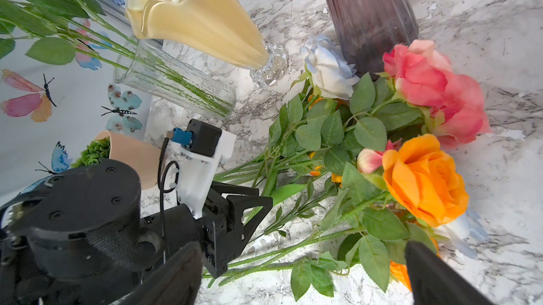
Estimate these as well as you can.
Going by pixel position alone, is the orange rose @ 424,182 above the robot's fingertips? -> Yes.
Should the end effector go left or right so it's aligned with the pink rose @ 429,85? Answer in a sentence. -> Relative to the end effector, the pink rose @ 429,85 falls on the right.
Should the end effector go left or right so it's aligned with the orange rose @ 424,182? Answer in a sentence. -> Relative to the end effector, the orange rose @ 424,182 falls on the right.
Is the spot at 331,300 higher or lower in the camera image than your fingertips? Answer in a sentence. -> In the camera image, the spot at 331,300 appears lower than the fingertips.
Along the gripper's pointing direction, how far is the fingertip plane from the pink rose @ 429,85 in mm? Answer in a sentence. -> The forward offset of the pink rose @ 429,85 from the gripper's fingertips along the gripper's axis is 146 millimeters.
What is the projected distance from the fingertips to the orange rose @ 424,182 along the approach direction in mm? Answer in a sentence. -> Moving straight along its axis, the tool tip reaches the level of the orange rose @ 424,182 after 79 millimeters.
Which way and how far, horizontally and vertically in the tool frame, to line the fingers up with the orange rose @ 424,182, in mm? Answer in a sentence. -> The gripper should go 101 millimeters to the right and 24 millimeters down.
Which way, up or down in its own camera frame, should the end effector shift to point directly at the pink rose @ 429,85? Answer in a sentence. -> In the camera picture, the vertical way to aim at the pink rose @ 429,85 is up.
